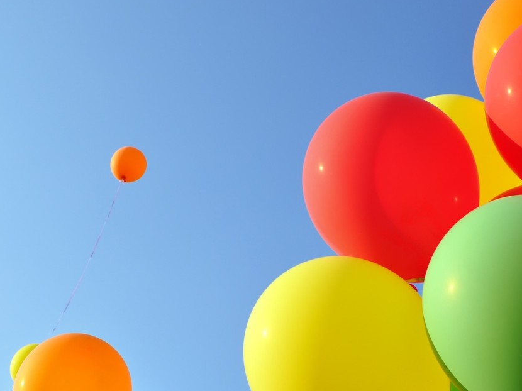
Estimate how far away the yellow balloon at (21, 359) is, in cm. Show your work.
Opposite edges: (35, 343), (11, 378)
Physical size ≈ 35.4 cm
Size in pixels = √((35 − 11)² + (378 − 343)²) = 42 px
Focal length ≈ 770 px
Depth = focal length × physical size / size in pixels = 770 × 35.4 / 42 = 649.0 cm
